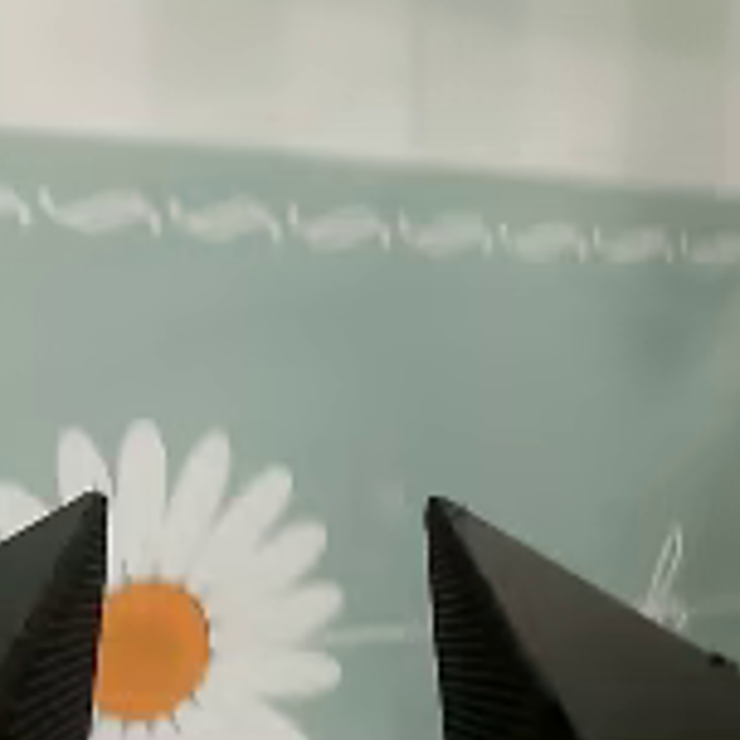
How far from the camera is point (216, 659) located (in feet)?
1.060

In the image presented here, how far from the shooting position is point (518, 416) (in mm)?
364

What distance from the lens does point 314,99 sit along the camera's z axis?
1.063 ft

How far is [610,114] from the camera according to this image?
0.370m

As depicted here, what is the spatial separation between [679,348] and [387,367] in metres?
0.107

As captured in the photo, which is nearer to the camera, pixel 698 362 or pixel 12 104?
pixel 12 104

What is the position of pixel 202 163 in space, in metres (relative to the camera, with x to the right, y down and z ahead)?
(-0.045, -0.056, 0.311)

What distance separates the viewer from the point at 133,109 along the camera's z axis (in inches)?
11.87

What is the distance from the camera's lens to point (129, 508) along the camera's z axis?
1.016 feet

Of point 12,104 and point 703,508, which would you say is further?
point 703,508

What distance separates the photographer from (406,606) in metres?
0.350

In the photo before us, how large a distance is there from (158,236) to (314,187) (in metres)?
0.047

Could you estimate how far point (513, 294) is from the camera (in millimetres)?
360

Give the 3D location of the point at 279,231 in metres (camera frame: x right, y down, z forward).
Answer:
(-0.025, -0.039, 0.324)

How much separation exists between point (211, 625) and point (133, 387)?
2.77 inches

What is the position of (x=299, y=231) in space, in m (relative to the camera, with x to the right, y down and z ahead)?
(-0.020, -0.039, 0.326)

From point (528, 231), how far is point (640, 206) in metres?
0.043

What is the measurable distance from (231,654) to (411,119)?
16.1 centimetres

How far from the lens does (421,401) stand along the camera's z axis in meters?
0.348
